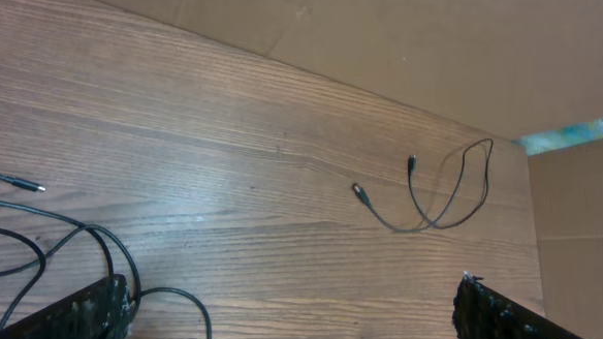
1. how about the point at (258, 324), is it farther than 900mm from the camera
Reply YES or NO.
NO
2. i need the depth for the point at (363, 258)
568mm
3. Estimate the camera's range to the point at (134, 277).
401mm
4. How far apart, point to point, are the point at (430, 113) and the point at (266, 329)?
542mm
